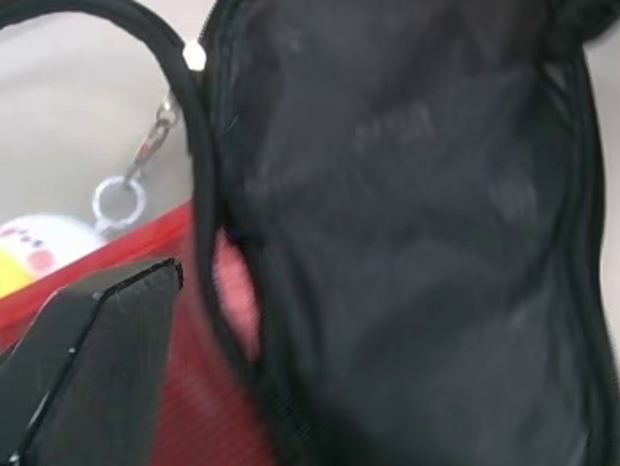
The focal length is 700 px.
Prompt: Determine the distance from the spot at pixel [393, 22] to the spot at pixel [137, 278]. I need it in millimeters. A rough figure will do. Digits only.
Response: 239

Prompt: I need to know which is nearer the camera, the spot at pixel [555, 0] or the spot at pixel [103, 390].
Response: spot at pixel [103, 390]

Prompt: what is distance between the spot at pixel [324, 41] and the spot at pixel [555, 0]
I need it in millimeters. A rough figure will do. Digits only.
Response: 107

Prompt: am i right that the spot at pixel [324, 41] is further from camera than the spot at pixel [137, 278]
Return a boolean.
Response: true

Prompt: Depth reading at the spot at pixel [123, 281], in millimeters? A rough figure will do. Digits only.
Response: 87

